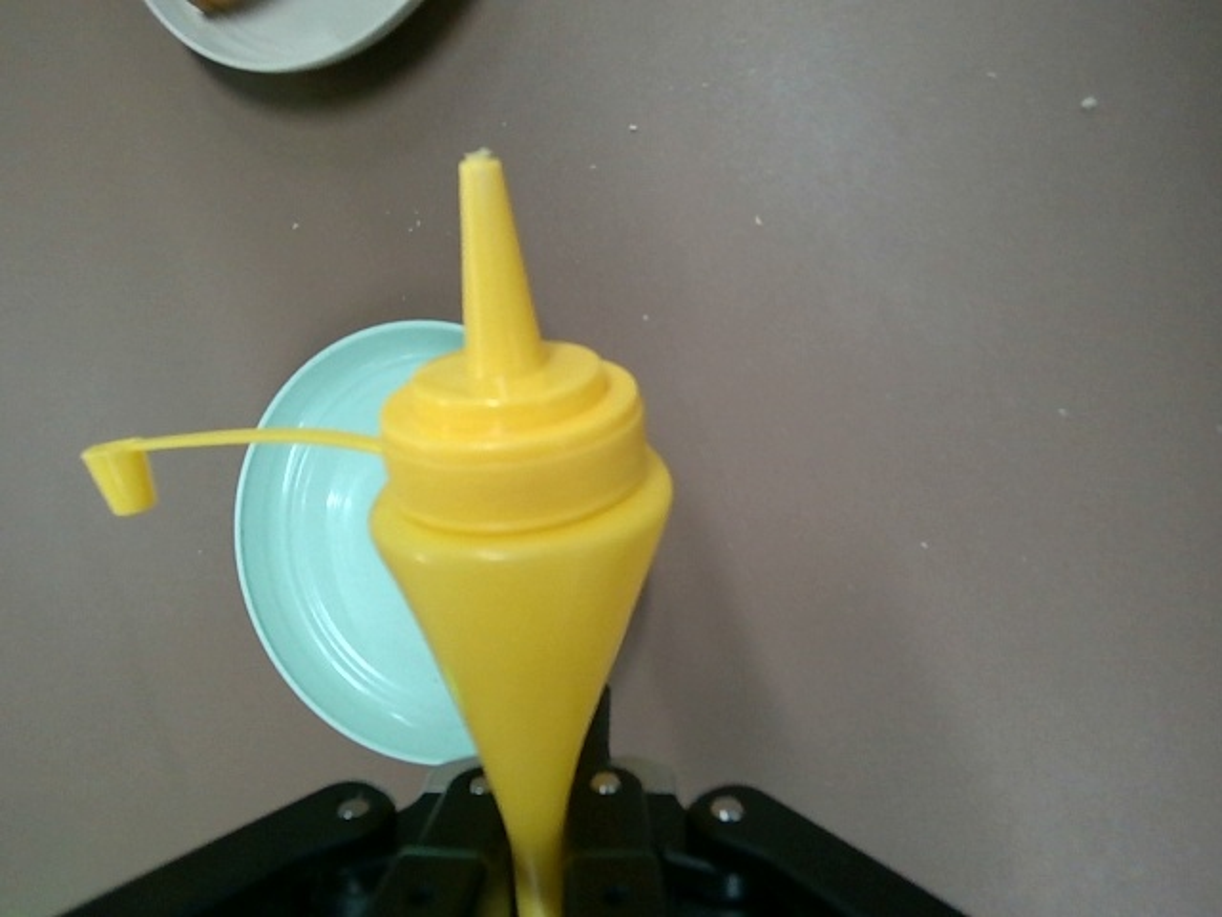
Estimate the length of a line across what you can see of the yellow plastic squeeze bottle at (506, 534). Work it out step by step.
Real size ≈ 3.9 cm
Edges: (378, 500), (646, 572)
Apparent size = √((646 − 378)² + (572 − 500)²) = 278 px
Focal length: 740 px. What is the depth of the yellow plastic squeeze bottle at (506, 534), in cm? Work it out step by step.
Depth = focal length × real size / apparent size = 740 × 3.9 / 278 = 10.4 cm
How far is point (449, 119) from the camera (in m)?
0.342
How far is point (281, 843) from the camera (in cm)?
10.1
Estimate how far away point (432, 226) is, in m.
0.347
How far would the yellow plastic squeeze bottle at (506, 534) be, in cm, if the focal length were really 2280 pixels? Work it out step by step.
Depth = focal length × real size / apparent size = 2280 × 3.9 / 278 = 32.0 cm
